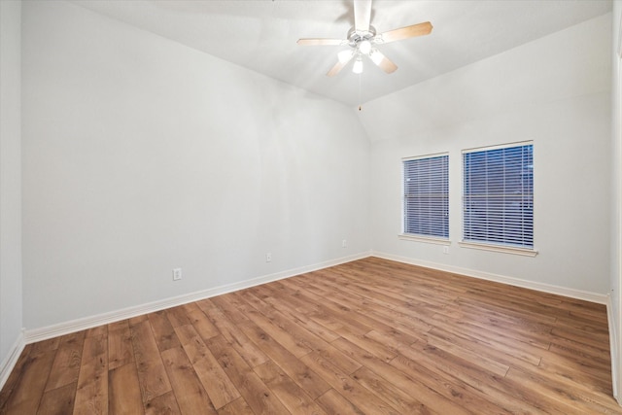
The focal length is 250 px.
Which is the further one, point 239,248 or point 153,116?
point 239,248

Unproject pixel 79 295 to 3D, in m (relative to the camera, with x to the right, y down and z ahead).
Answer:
(-2.17, 0.83, 2.29)

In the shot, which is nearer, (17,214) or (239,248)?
(17,214)

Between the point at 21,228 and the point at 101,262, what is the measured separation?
622 mm

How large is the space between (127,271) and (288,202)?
2.15 meters

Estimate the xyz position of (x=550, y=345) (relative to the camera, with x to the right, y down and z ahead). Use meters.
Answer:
(1.95, 1.12, 1.99)

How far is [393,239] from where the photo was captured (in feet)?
15.9

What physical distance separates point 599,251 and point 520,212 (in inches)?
33.4

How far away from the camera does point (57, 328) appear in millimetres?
2197

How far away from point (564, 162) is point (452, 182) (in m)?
1.31

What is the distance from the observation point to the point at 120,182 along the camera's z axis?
248cm

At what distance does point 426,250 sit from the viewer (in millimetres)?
4359

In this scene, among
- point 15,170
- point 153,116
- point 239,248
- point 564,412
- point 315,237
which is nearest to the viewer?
point 564,412

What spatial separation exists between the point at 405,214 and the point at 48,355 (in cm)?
497

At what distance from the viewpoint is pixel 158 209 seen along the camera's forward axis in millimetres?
2705

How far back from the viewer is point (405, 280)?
363 centimetres

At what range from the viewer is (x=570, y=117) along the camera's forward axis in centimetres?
296

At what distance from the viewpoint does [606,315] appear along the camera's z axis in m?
2.47

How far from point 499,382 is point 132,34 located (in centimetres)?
435

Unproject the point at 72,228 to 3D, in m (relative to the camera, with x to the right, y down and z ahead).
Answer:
(-2.19, 0.20, 2.26)

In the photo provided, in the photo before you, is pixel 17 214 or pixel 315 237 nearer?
pixel 17 214

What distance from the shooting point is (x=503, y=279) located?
11.4 ft

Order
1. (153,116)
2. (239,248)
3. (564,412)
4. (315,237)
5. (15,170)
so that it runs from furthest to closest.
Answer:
(315,237), (239,248), (153,116), (15,170), (564,412)
